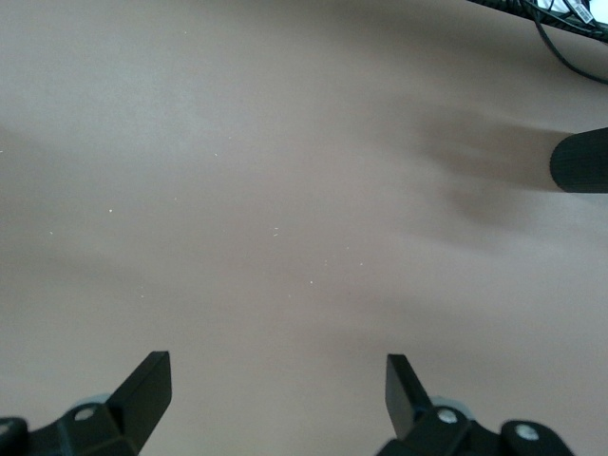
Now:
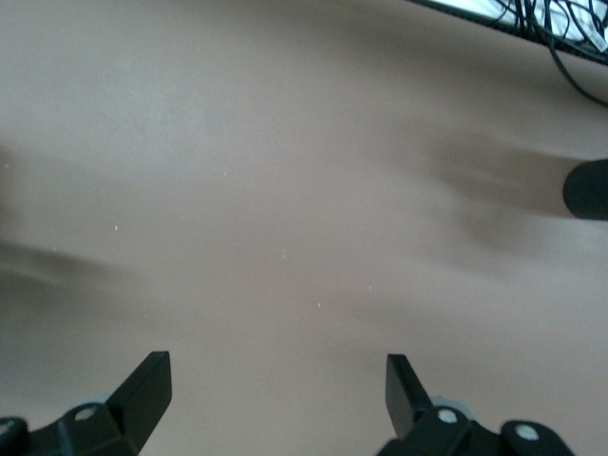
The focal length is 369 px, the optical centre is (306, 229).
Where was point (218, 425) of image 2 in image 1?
[217, 401]
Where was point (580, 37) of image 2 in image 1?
[566, 9]
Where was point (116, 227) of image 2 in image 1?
[110, 210]
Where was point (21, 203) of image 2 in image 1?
[16, 189]
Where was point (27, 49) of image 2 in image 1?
[14, 34]
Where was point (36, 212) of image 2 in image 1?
[31, 197]
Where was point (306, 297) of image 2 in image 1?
[299, 275]
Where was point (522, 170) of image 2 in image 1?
[510, 145]
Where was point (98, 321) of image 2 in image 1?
[96, 303]
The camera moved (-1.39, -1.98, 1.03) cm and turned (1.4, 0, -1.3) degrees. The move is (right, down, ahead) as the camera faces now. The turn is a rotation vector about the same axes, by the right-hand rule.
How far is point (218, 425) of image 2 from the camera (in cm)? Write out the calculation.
Match in image 1: (217, 401)
Lens distortion: small
Corrected for the turn = (217, 401) rotated by (-1.4, 0, 1.3) degrees = (212, 410)
Shift in y = 410 − 425 = -15 px
Pixels from centre = 410 − 229 = 181 px
Depth = (focal length × move down − pixels from centre × move ahead) / shift = (369 × (-1.98) − 181 × 1.03) / (-15) = (-730.62 − 186.43) / (-15) = -917.05 / (-15) = 61.1 cm
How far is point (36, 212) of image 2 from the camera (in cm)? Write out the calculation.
Match in image 1: (31, 197)
Lens distortion: small
Corrected for the turn = (31, 197) rotated by (-1.4, 0, 1.3) degrees = (32, 200)
Shift in y = 200 − 212 = -12 px
Pixels from centre = 200 − 229 = -29 px
Depth = (focal length × move down − pixels from centre × move ahead) / shift = (369 × (-1.98) − (-29) × 1.03) / (-12) = (-730.62 − (-29.87)) / (-12) = -700.75 / (-12) = 58.4 cm
